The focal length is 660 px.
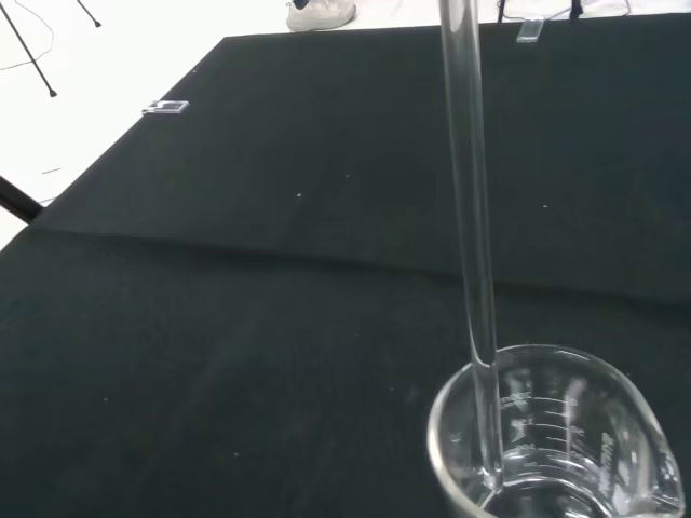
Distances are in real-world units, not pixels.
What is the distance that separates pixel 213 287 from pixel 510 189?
209 mm

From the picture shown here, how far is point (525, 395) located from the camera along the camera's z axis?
0.780 ft

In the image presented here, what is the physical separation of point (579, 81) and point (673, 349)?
0.893ft

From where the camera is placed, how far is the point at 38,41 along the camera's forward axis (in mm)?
3279

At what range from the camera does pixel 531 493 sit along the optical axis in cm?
27.4

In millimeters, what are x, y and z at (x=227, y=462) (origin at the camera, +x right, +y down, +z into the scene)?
(-61, 102, 333)

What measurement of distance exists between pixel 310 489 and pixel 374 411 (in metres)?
0.05

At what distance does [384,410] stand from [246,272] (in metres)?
0.15

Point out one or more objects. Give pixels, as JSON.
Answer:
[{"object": "beaker", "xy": [556, 444]}, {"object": "rod", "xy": [470, 215]}]

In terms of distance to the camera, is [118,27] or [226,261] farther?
[118,27]

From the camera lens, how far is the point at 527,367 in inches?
9.03

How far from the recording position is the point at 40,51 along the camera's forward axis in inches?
124.77

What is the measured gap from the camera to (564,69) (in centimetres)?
54.4

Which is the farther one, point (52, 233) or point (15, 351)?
point (52, 233)

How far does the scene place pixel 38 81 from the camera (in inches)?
114.03

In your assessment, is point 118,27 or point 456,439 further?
point 118,27

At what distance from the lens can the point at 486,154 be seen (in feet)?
1.57

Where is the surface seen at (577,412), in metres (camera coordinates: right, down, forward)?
(0.081, 0.054, 0.235)
